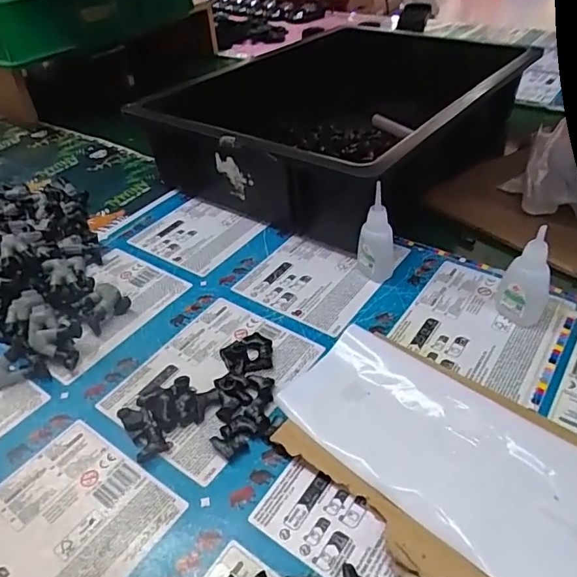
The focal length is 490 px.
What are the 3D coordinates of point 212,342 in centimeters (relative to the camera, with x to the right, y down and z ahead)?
(-6.0, 4.2, 38.4)

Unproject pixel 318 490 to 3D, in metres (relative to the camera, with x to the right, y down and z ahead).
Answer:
(0.018, 0.118, 0.287)

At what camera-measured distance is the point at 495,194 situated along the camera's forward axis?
1.692 feet

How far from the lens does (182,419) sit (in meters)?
0.325

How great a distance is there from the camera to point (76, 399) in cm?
35.1

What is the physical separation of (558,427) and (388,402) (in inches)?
4.09

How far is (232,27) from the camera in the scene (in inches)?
41.73

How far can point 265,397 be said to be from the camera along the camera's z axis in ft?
1.096

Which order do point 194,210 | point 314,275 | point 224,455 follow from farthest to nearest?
point 194,210
point 314,275
point 224,455

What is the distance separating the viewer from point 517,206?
0.497m

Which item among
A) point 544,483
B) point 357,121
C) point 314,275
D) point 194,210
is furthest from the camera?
point 357,121

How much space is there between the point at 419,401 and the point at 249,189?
27.2cm

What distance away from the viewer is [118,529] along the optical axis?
0.278 meters

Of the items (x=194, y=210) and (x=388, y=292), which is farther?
(x=194, y=210)

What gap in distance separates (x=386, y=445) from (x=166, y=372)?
16.9 centimetres

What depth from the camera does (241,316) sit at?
1.320ft

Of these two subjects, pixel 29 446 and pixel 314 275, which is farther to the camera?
pixel 314 275

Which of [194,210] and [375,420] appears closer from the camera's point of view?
[375,420]

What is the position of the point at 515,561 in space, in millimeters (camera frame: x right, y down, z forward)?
(114, 137, 245)

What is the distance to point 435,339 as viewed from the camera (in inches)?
14.43

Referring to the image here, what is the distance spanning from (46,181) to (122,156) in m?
0.101

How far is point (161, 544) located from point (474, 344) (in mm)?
246
